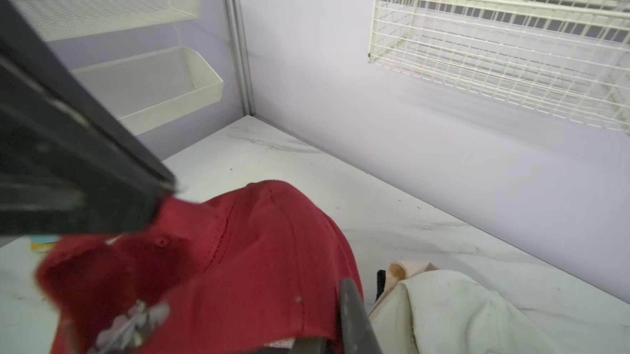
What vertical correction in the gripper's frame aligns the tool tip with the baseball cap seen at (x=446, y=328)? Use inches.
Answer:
9.1 in down
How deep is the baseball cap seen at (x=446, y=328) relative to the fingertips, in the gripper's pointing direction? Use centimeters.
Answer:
12.0 cm
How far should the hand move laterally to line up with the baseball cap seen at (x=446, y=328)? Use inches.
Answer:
5.7 in to the right
